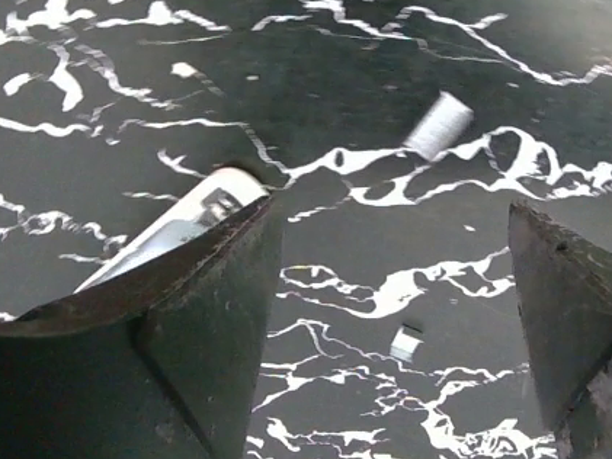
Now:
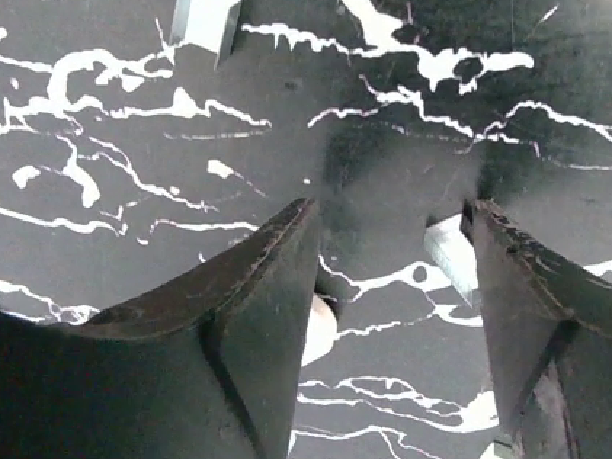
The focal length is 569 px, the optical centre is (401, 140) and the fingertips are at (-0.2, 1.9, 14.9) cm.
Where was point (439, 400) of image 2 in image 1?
[357, 285]
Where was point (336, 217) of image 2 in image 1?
[274, 109]
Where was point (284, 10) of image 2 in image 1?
out of view
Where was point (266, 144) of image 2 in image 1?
[222, 47]
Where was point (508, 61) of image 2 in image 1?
out of view
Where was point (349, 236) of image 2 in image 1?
[284, 126]
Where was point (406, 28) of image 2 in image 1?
out of view
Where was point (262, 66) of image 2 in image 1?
out of view
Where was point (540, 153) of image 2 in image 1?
[424, 47]
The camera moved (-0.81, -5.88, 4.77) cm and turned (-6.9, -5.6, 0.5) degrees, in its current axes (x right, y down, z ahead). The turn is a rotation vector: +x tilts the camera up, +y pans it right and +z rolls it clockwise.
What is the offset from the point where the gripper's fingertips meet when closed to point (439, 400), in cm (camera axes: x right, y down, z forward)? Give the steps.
Match in image 1: (357, 285)
Lens distortion: small
Corrected for the turn = (357, 285) rotated by (6.9, 5.6, -0.5) degrees = (414, 214)
Disparity in y = 214 - 400 = -186 px
Pixels from centre = 214 - 140 = 74 px
Depth = (focal length · move down - pixels from centre · move ahead) / disparity = (569 · (-5.88) - 74 · 4.77) / (-186) = (-3345.72 - 352.98) / (-186) = -3698.7 / (-186) = 19.9 cm
Right of the camera = (x - centre x) · depth / focal length = (439 - 401) · 19.9 / 569 = 1.3 cm
Down from the camera = (y - centre y) · depth / focal length = (400 - 140) · 19.9 / 569 = 9.1 cm
Offset = (right, down, depth) - fingertips = (1.3, 9.1, 19.9) - (-0.2, 1.9, 14.9) = (1.5, 7.2, 5.0) cm
Is that point where the fingertips would close? no
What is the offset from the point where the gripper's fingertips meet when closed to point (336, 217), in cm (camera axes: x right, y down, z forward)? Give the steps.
Match in image 1: (274, 109)
Lens distortion: small
Corrected for the turn = (274, 109) rotated by (6.9, 5.6, -0.5) degrees = (329, 41)
Disparity in y = 41 - 217 = -176 px
Pixels from centre = 41 - 140 = -99 px
Depth = (focal length · move down - pixels from centre · move ahead) / disparity = (569 · (-5.88) - (-99) · 4.77) / (-176) = (-3345.72 - (-472.23)) / (-176) = -2873.49 / (-176) = 16.3 cm
Right of the camera = (x - centre x) · depth / focal length = (336 - 401) · 16.3 / 569 = -1.9 cm
Down from the camera = (y - centre y) · depth / focal length = (217 - 140) · 16.3 / 569 = 2.2 cm
Offset = (right, down, depth) - fingertips = (-1.9, 2.2, 16.3) - (-0.2, 1.9, 14.9) = (-1.7, 0.3, 1.4) cm
Is that point where the fingertips would close? maybe
